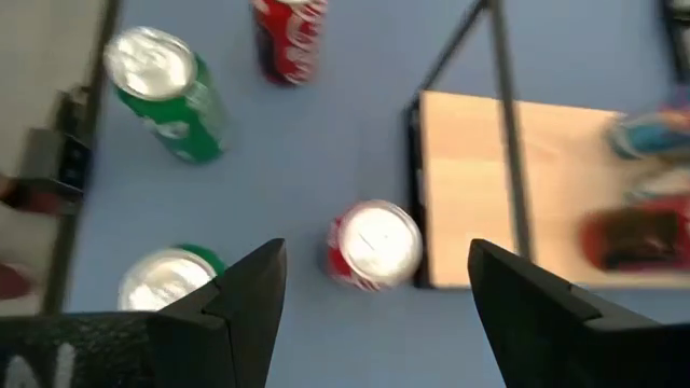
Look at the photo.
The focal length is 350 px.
Q1. I need to know if the shelf located at (485,183) is closer than 70 centimetres to the camera. Answer in JSON.
A1. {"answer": true}

Q2. Estimate, in the real 3D scene, the distance from the shelf located at (485,183) to point (428,244). (in cm) Answer in JSON.
A2. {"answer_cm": 8.8}

Q3. Is it the case that point (428,244) is closer to the camera than point (555,18)? Answer in JSON.
A3. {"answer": true}

Q4. Find the distance between point (459,246) and the camera. (in cm) Answer in JSON.
A4. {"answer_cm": 32.3}

Q5. How far away from the viewer does point (178,143) sit, in cm? Answer in JSON.
A5. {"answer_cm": 28.9}

Q6. So how far away from us is point (271,220) in this picture, in cm? Answer in JSON.
A6. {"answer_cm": 34.1}

Q7. Could you estimate how far point (139,245) is from the camera, in cm? Answer in JSON.
A7. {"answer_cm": 31.2}

Q8. Camera-to-point (631,278) range, in cm? Answer in JSON.
A8. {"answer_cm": 34.4}

